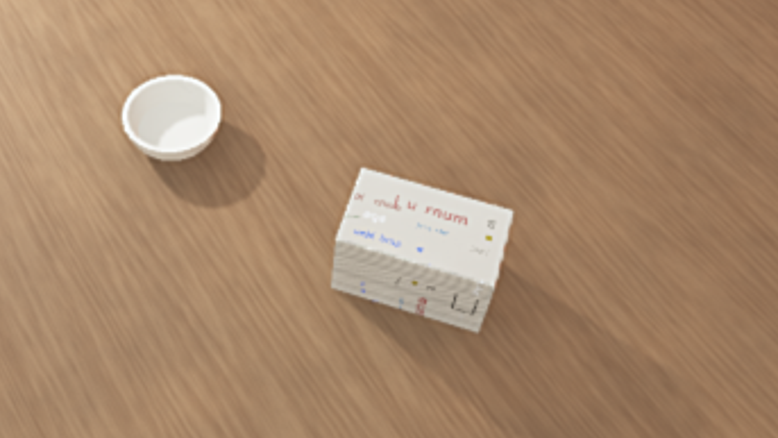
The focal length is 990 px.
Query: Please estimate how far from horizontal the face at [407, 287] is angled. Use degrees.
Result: 90°
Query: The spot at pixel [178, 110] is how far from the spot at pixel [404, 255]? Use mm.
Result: 173 millimeters
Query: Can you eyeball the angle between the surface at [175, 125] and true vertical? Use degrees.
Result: 90°
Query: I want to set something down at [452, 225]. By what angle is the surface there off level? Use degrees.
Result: 0°
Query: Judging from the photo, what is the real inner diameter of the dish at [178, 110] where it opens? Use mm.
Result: 49 millimeters
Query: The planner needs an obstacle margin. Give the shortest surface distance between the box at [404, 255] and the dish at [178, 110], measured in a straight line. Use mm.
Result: 88 millimeters
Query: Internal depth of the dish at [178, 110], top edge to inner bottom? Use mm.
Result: 14 millimeters
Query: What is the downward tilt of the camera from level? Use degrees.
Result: 57°
